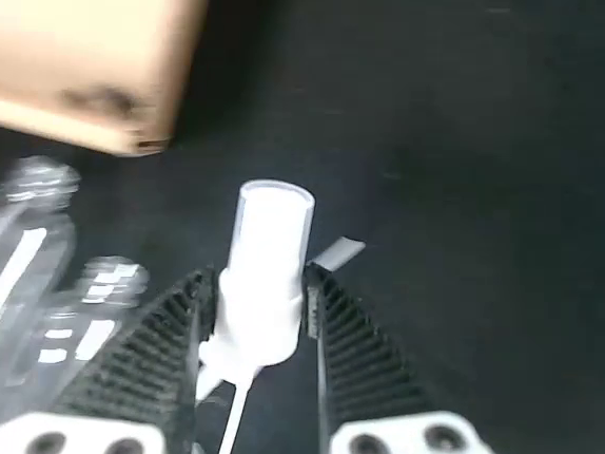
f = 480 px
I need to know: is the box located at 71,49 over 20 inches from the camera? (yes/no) no
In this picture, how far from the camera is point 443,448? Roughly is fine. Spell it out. three inches
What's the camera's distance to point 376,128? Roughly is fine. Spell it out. eight inches
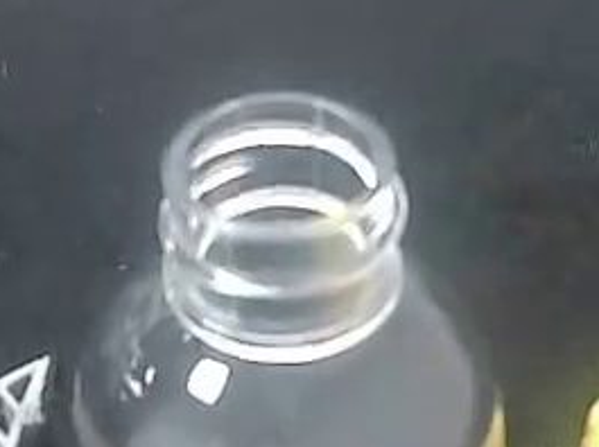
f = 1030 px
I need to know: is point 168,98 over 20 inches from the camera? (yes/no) no
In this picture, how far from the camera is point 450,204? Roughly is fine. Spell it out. ten inches
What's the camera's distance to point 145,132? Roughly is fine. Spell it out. eleven inches
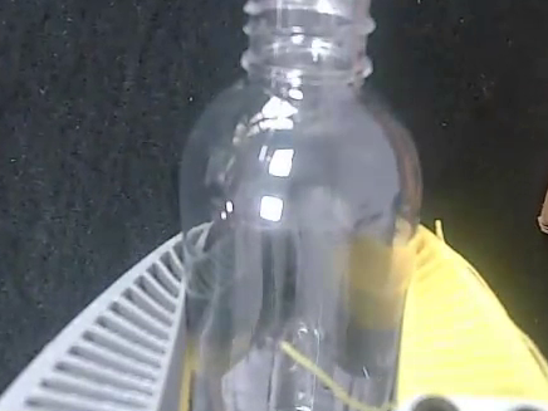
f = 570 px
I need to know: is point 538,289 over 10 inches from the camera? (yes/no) no
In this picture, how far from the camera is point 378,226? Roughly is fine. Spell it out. four inches
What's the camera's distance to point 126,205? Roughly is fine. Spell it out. seven inches
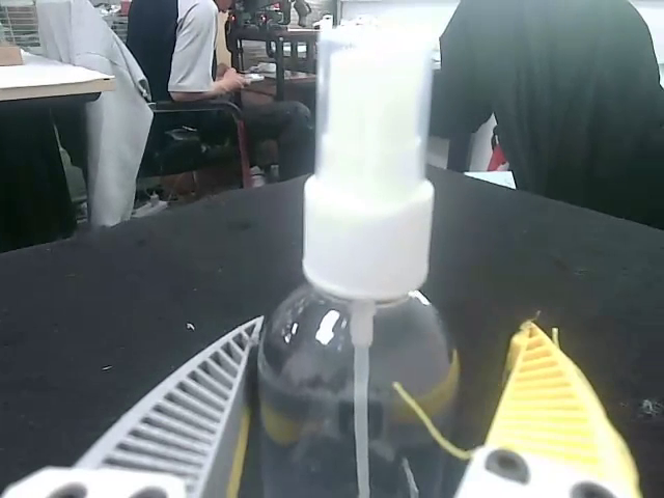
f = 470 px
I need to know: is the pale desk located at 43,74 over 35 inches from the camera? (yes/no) yes
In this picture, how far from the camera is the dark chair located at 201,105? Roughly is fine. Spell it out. sixty-eight inches
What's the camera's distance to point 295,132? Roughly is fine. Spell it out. seventy-four inches
